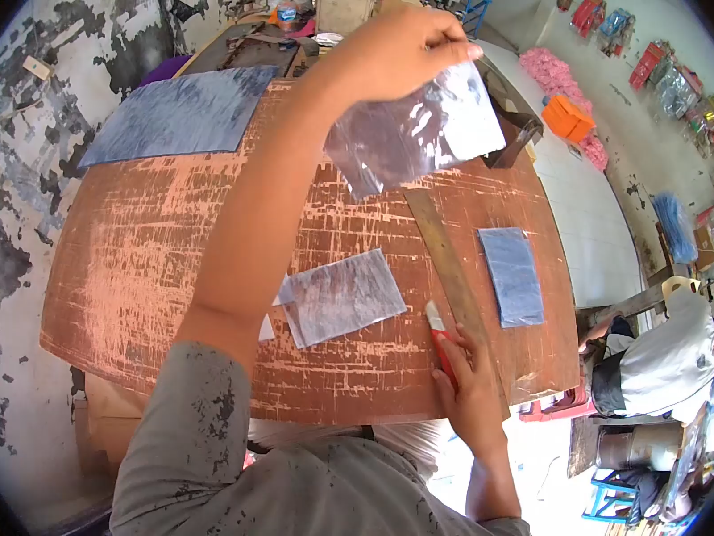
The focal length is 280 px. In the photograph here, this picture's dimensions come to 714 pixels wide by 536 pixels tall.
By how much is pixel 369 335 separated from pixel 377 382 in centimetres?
7.1

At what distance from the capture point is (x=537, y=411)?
1016mm

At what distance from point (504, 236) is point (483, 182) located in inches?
5.33

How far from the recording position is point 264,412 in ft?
1.112

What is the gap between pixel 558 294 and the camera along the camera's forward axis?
44.5cm

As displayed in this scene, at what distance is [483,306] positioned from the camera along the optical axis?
42.6 cm

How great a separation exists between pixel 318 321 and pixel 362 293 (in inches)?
3.04

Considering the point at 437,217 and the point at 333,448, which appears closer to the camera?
the point at 333,448

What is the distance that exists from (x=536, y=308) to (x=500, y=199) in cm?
23.9

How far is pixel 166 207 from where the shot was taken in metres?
0.422

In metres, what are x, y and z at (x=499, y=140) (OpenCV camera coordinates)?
(0.140, -0.125, 0.224)

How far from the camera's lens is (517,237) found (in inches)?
18.37

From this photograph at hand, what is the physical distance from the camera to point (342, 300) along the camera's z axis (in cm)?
40.4

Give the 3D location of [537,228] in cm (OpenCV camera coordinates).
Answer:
(39.4, -8.6, 50.2)

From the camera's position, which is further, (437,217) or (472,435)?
(437,217)

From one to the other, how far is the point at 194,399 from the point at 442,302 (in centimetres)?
36.5

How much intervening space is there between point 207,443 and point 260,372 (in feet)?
0.665

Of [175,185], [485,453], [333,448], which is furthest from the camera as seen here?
[175,185]

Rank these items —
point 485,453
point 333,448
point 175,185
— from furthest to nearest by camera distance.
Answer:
1. point 175,185
2. point 333,448
3. point 485,453

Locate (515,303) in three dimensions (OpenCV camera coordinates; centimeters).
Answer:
(27.6, 6.2, 41.8)

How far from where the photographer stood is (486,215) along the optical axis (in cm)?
49.4

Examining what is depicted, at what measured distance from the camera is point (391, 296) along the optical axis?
413 millimetres

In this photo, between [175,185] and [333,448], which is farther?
[175,185]
